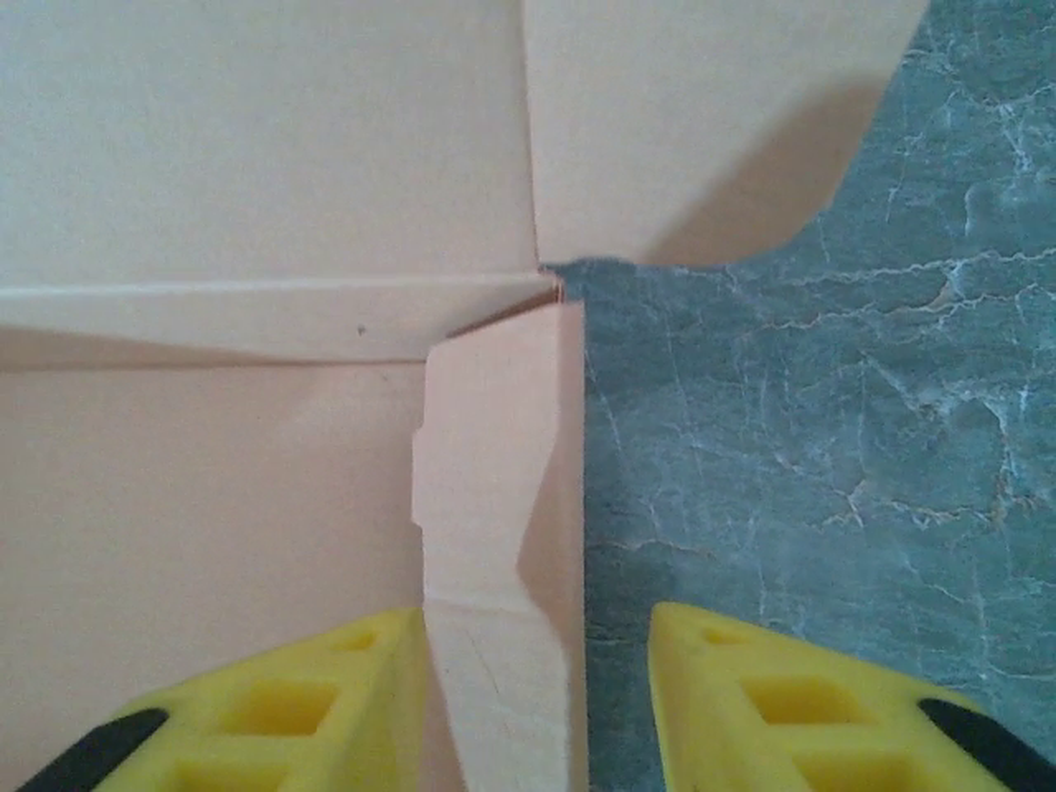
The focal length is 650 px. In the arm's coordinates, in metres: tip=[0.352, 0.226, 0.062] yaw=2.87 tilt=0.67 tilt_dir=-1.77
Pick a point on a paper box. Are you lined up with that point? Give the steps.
Paper box: pixel (291, 347)
Where the gripper would land if it went straight down: (548, 600)
Offset right in the image ≈ -0.057 m
Offset up in the image ≈ 0.055 m
Image right, in the arm's axes = (cos(yaw), sin(yaw)) = (cos(2.87), sin(2.87)) = (-0.963, 0.268)
Image up, in the arm's axes = (-sin(yaw), cos(yaw)) = (-0.268, -0.963)
Move = offset right × image right + offset up × image up = -0.057 × (-0.963, 0.268) + 0.055 × (-0.268, -0.963) = (0.040, -0.068) m
Goal = tip + move = (0.352, 0.226) + (0.040, -0.068) = (0.392, 0.158) m
Length of the move = √(0.040² + (-0.068)²) = 0.079 m
Lined up (within 0.02 m)? 0.079 ≥ 0.02, so no
